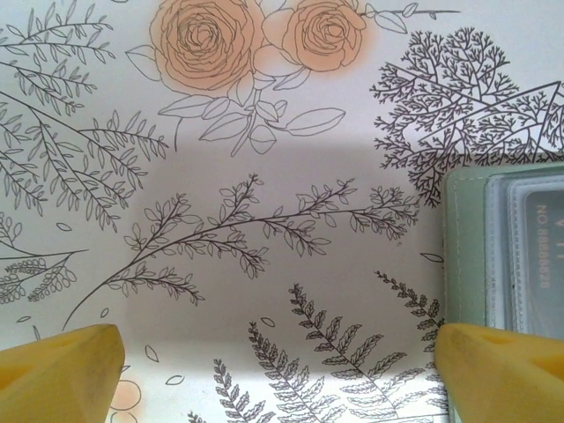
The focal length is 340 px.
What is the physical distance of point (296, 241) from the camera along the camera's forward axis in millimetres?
117

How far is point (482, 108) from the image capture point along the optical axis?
114 millimetres

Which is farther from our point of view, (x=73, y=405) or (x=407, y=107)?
(x=407, y=107)

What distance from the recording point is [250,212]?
11.8 cm

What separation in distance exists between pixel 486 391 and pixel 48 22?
0.177m

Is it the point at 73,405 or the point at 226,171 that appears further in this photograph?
the point at 226,171

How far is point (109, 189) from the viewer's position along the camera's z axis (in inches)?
4.77

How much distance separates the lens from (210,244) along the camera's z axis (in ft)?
0.390

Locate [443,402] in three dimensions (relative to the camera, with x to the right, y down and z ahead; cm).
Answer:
(5.3, 6.4, 11.5)

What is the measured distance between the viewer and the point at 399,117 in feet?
0.380

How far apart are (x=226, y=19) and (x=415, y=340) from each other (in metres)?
0.128

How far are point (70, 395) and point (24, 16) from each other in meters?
0.131

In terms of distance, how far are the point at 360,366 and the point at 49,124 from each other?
5.47 inches

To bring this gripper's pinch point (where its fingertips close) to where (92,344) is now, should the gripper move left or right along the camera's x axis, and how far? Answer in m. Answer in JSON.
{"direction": "left", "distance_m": 0.045}

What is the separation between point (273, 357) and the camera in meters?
0.118

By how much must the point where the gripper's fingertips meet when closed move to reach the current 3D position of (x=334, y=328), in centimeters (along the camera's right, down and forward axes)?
(1.5, 0.5, 2.3)

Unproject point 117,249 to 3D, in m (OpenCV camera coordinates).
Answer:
(-0.059, 0.013, 0.121)

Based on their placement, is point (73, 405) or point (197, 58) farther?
point (197, 58)

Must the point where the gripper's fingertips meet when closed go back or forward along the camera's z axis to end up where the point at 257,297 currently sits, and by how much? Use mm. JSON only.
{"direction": "forward", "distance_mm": 24}

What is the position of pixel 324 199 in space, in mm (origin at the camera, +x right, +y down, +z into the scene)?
(13, -4, 117)

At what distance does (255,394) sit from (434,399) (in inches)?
2.40

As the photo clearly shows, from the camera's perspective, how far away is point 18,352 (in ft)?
0.225

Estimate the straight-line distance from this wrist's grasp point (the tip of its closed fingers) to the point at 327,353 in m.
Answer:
0.030

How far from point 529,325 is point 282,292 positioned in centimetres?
7.7

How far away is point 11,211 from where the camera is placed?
0.123 m
